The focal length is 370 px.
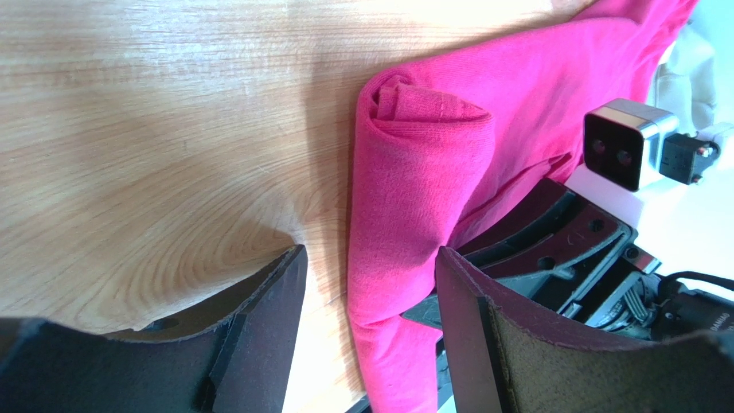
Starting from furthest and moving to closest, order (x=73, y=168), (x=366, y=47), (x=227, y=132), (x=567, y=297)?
(x=567, y=297)
(x=366, y=47)
(x=227, y=132)
(x=73, y=168)

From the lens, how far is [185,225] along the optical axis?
0.111 metres

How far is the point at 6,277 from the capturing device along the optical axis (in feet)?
0.278

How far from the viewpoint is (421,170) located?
13.4 centimetres

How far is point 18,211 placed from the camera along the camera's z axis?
0.081 meters

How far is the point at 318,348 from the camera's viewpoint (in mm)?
195

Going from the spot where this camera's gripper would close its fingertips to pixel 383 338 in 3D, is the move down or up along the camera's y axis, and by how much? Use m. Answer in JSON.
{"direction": "down", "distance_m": 0.048}

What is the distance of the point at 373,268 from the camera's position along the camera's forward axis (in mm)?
164

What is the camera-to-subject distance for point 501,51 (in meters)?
0.178

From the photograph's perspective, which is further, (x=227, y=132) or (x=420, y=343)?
(x=420, y=343)

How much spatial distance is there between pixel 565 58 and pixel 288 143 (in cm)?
18.9

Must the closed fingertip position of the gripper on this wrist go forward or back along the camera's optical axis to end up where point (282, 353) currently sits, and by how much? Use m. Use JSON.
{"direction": "back", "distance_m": 0.037}

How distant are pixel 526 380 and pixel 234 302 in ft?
0.214

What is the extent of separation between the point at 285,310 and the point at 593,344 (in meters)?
0.083

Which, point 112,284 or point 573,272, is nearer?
point 112,284

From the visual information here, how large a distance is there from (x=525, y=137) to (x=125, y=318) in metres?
0.240

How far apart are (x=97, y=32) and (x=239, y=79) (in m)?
0.034

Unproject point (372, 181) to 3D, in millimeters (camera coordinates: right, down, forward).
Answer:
(0, -11, 139)

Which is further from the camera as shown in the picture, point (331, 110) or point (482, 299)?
point (331, 110)

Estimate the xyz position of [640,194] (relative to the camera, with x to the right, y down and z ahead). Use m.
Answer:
(0.151, -0.009, 0.208)

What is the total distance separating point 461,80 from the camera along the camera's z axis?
166 mm

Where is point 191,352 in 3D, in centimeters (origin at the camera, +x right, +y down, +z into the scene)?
(-2.7, 2.1, 5.6)

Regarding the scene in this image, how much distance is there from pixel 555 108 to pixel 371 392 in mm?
224

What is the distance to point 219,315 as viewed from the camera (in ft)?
0.265

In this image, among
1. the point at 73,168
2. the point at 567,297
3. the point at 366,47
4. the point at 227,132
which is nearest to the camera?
the point at 73,168

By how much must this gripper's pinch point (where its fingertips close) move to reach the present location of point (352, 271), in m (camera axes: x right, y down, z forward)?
(-0.008, 0.009, 0.021)

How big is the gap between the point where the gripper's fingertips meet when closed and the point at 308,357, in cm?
7.9
